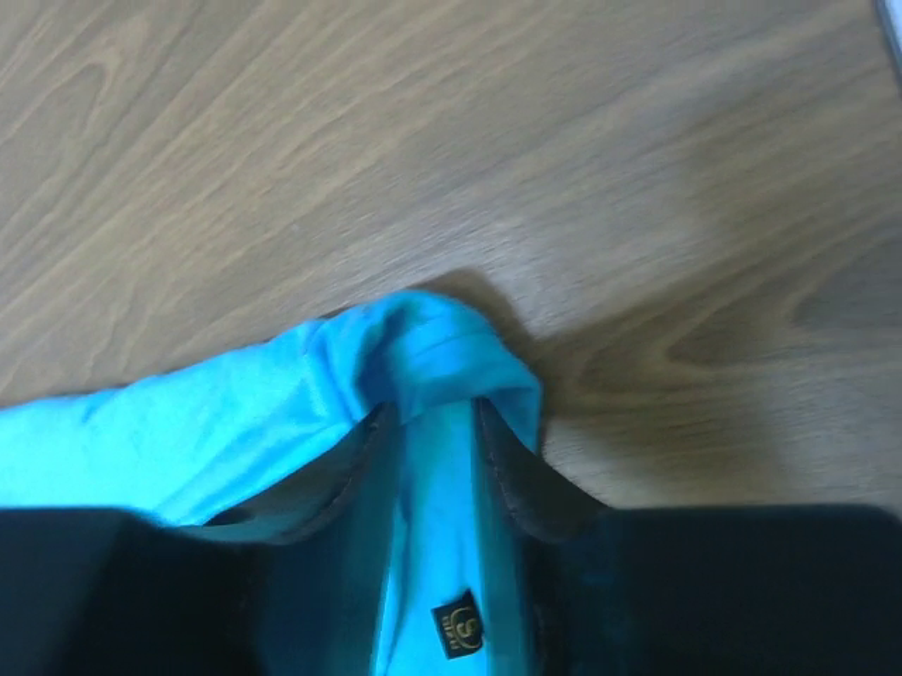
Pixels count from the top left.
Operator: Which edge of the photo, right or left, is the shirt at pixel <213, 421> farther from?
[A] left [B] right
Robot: B
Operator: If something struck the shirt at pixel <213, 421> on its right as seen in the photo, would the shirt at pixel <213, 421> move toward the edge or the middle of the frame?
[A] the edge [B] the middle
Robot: A
